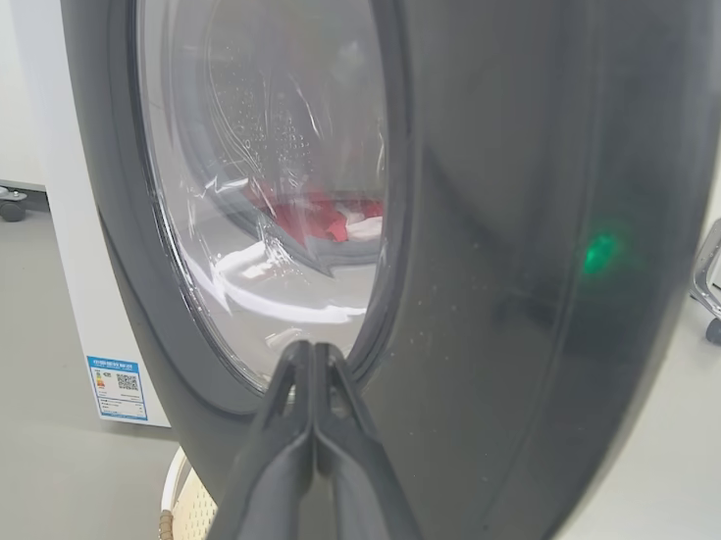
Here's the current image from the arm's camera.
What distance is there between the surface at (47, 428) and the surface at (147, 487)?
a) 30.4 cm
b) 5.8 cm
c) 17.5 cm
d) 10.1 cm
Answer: c) 17.5 cm
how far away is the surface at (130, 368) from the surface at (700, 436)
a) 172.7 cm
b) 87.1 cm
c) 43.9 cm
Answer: b) 87.1 cm
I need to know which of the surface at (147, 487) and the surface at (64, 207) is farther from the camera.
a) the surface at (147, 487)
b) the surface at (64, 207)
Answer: a) the surface at (147, 487)
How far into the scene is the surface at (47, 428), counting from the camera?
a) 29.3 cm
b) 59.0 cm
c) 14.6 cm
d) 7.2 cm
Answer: b) 59.0 cm
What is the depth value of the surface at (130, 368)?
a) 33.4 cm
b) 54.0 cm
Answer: b) 54.0 cm
